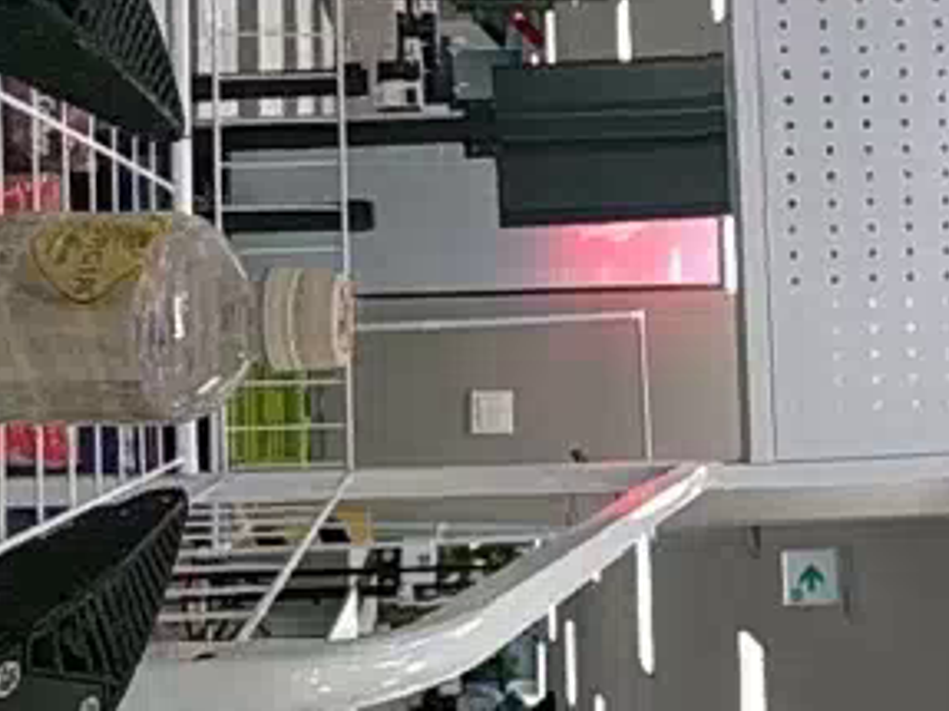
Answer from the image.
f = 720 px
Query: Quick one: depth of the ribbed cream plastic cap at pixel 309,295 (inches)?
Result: 8.0in.
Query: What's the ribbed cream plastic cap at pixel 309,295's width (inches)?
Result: 1.0in.
